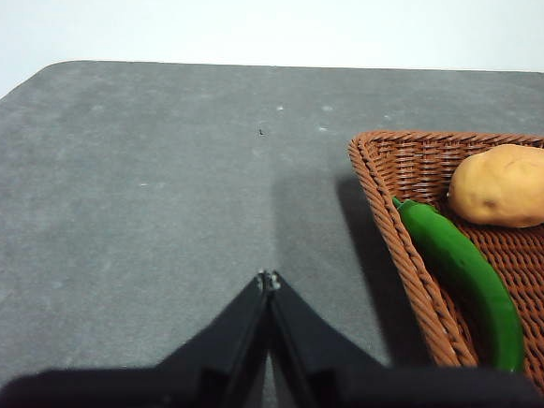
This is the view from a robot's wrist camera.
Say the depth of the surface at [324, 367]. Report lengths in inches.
Depth: 3.0 inches.
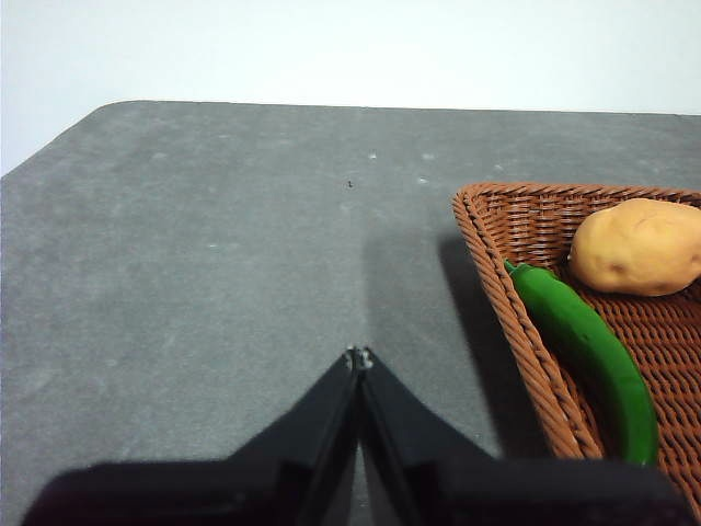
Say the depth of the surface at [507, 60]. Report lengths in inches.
Depth: 28.3 inches.
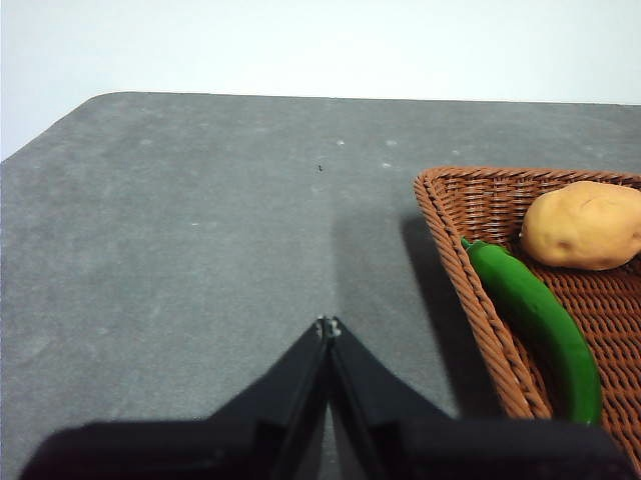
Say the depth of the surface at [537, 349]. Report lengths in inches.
Depth: 10.4 inches.
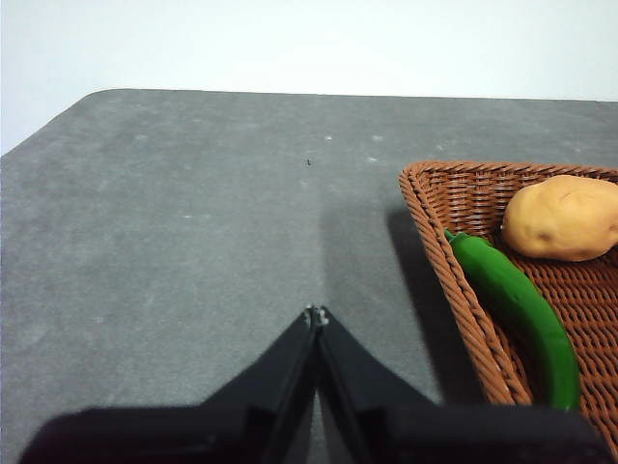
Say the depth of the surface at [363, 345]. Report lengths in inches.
Depth: 11.1 inches.
